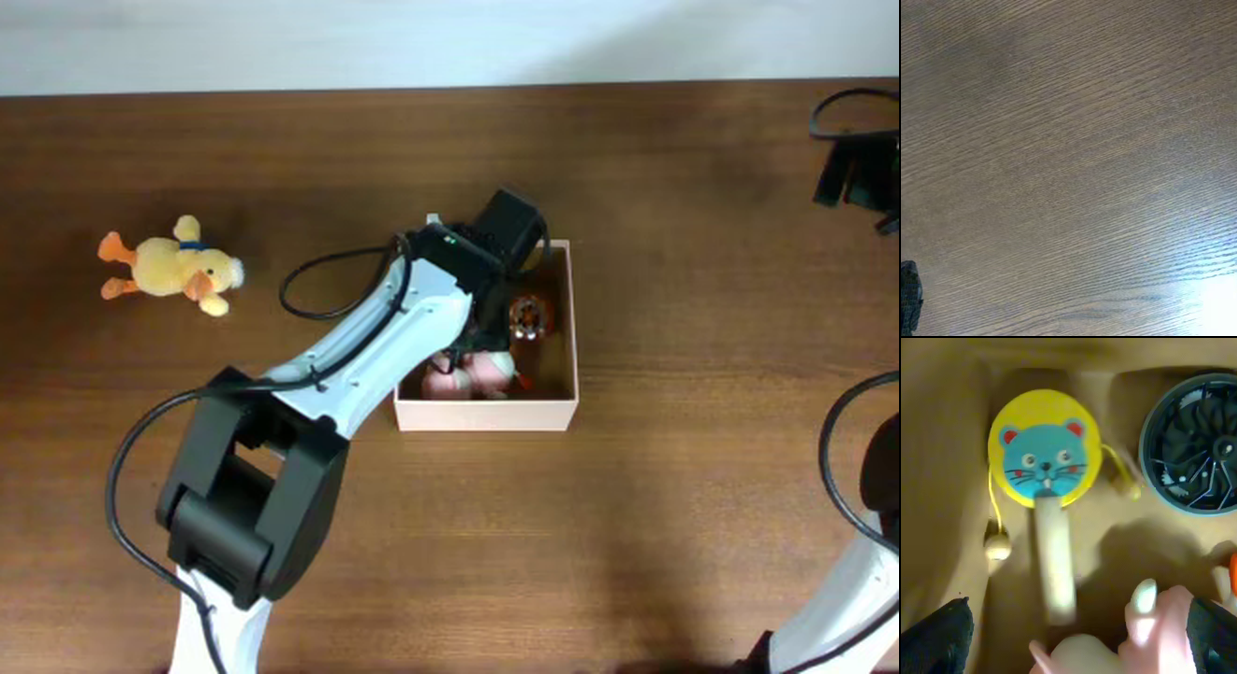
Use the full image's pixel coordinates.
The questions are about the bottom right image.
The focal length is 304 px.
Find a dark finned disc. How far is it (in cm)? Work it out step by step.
Position in the image: (1211, 443)
Edge pixels: (1211, 373), (1211, 514)
Span in pixels = 514 - 373 = 141 px
True span ~ 5.3 cm
Depth = focal length * true span / span in pixels = 304 * 5.3 / 141 = 11.4 cm
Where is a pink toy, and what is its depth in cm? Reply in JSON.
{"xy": [1150, 629], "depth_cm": 13.0}
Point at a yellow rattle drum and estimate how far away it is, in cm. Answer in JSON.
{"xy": [1041, 449], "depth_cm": 13.2}
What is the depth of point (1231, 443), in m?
0.112
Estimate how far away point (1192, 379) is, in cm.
11.3
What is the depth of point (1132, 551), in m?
0.145
